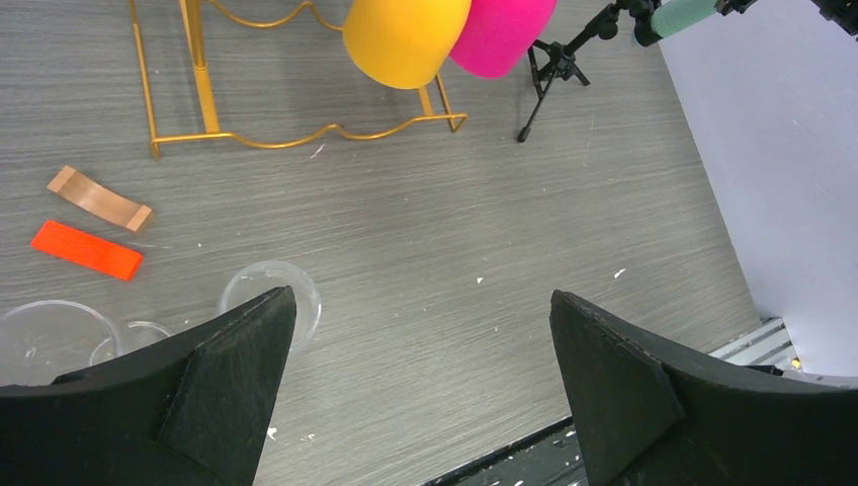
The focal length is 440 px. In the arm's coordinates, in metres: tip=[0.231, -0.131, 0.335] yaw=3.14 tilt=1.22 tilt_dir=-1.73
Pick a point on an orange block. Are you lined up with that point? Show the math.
Orange block: at (64, 242)
Spot straight below the gripper: (297, 355)
Gap right in the image ~ -0.202 m
Gap up in the image ~ 0.087 m
Image right, in the arm's axes = (cos(yaw), sin(yaw)) = (cos(3.14), sin(3.14)) = (-1.000, 0.002)
Image up, in the arm's axes = (-sin(yaw), cos(yaw)) = (-0.002, -1.000)
Move = gap right * image right + gap up * image up = -0.202 * (-1.000, 0.002) + 0.087 * (-0.002, -1.000) = (0.202, -0.087) m
Goal = tip + move = (0.231, -0.131) + (0.202, -0.087) = (0.433, -0.218) m
Length of the move = sqrt(0.202**2 + (-0.087)**2) = 0.220 m
Lined up (within 0.02 m)? 0.220 >= 0.02, so no
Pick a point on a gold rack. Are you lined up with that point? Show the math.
Gold rack: at (194, 32)
Spot straight below the gripper: (297, 355)
Gap right in the image ~ -0.122 m
Gap up in the image ~ 0.262 m
Image right, in the arm's axes = (cos(yaw), sin(yaw)) = (cos(3.14), sin(3.14)) = (-1.000, 0.002)
Image up, in the arm's axes = (-sin(yaw), cos(yaw)) = (-0.002, -1.000)
Move = gap right * image right + gap up * image up = -0.122 * (-1.000, 0.002) + 0.262 * (-0.002, -1.000) = (0.121, -0.262) m
Goal = tip + move = (0.231, -0.131) + (0.121, -0.262) = (0.352, -0.393) m
Length of the move = sqrt(0.121**2 + (-0.262)**2) = 0.289 m
Lined up (within 0.02 m)? 0.289 >= 0.02, so no
